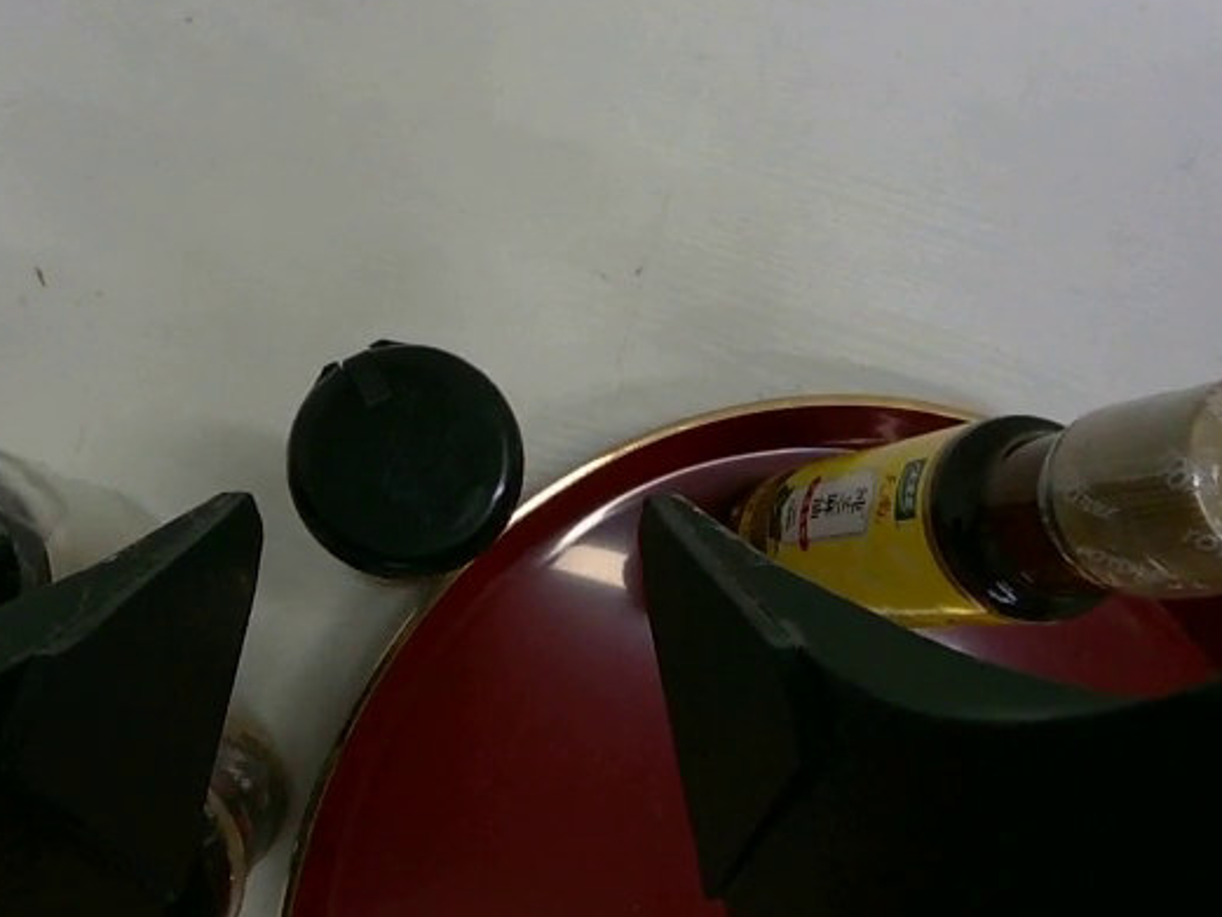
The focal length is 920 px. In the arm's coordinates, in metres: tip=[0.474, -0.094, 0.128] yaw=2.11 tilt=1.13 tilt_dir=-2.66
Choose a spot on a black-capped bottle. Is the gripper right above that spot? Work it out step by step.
Black-capped bottle: pixel (406, 460)
Going straight down, the gripper lands at: (443, 520)
Offset right in the picture: about -0.006 m
Offset up in the picture: about 0.010 m
Picture right, in the arm's axes = (cos(yaw), sin(yaw)) = (cos(2.11), sin(2.11)) = (-0.513, 0.858)
Picture up, in the arm's axes = (-sin(yaw), cos(yaw)) = (-0.858, -0.513)
Move = offset right * picture right + offset up * picture up = -0.006 * (-0.513, 0.858) + 0.010 * (-0.858, -0.513) = (-0.006, -0.010) m
Target = tip + move = (0.474, -0.094) + (-0.006, -0.010) = (0.468, -0.104) m
Length of the move = sqrt((-0.006)^2 + (-0.010)^2) = 0.012 m
Lined up (within 0.02 m)? 0.012 < 0.02, so yes
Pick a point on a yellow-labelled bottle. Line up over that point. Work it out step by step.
Yellow-labelled bottle: pixel (892, 531)
Going straight down, the gripper lands at: (443, 520)
Offset right in the picture: about 0.087 m
Offset up in the picture: about 0.001 m
Picture right, in the arm's axes = (cos(yaw), sin(yaw)) = (cos(2.11), sin(2.11)) = (-0.513, 0.858)
Picture up, in the arm's axes = (-sin(yaw), cos(yaw)) = (-0.858, -0.513)
Move = offset right * picture right + offset up * picture up = 0.087 * (-0.513, 0.858) + 0.001 * (-0.858, -0.513) = (-0.045, 0.074) m
Target = tip + move = (0.474, -0.094) + (-0.045, 0.074) = (0.429, -0.020) m
Length of the move = sqrt((-0.045)^2 + 0.074^2) = 0.087 m
Lined up already (within 0.02 m)? 0.087 >= 0.02, so no
